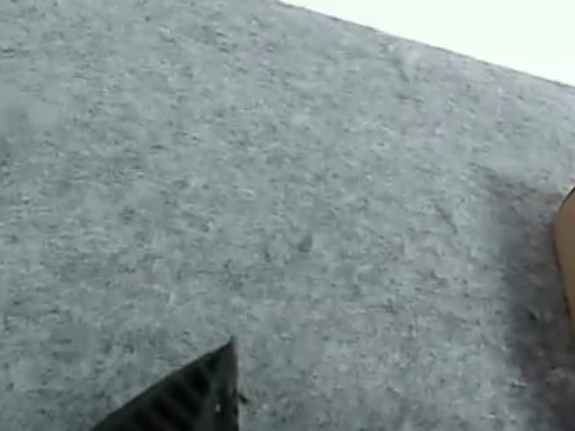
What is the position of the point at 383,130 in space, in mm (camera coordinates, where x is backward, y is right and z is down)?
(-376, 47, -41)

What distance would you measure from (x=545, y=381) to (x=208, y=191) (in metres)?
0.147

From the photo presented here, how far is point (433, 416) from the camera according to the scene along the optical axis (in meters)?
0.253

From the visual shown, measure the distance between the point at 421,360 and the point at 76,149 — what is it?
0.154 metres

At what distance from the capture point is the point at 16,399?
212 millimetres

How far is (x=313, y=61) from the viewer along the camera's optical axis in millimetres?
405

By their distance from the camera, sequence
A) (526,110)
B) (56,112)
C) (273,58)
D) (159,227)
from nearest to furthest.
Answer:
(159,227)
(56,112)
(273,58)
(526,110)

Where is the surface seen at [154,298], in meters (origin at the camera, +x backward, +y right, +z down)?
(-0.255, -0.045, 0.028)

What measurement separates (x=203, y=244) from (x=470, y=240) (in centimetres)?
12.3

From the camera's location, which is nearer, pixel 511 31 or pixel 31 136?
pixel 31 136

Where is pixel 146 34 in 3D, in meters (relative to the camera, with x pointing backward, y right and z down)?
(-0.374, -0.069, -0.088)

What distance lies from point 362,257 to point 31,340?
0.132 metres

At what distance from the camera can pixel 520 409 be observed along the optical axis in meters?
0.267

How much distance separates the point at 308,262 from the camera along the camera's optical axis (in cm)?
29.0

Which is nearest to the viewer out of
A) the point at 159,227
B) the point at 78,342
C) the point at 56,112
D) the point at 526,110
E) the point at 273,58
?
the point at 78,342

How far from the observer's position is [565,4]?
44.8 centimetres

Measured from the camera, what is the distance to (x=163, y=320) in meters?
0.248

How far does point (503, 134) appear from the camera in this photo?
411 mm

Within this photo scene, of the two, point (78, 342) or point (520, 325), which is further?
point (520, 325)

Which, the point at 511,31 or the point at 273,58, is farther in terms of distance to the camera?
the point at 511,31

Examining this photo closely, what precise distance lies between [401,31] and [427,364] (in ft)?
0.818

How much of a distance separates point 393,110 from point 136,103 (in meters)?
0.135

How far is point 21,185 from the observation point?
0.898ft
